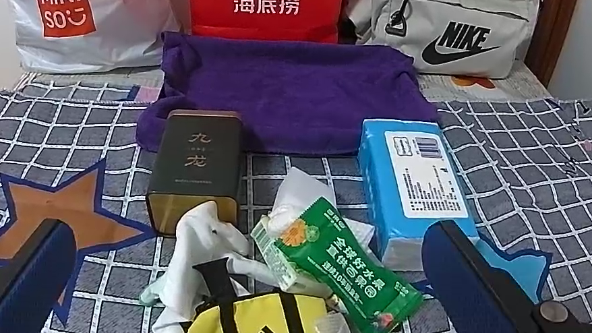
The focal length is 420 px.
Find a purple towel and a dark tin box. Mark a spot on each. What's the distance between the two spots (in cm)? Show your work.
Purple towel: at (290, 95), depth: about 56.1 cm
Dark tin box: at (196, 162), depth: about 36.8 cm
Offset in the image plane: about 12.2 cm
Depth offset = 56.1 - 36.8 = 19.3 cm
Total distance = sqrt(offset in the image plane^2 + depth offset^2) = sqrt(12.2^2 + 19.3^2) = 22.8 cm
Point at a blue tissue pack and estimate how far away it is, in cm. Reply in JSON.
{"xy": [415, 183], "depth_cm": 35.7}
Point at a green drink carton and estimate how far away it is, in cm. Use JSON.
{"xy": [344, 277], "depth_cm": 29.2}
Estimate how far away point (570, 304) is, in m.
0.28
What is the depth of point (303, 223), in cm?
30.3
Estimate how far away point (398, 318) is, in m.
0.29
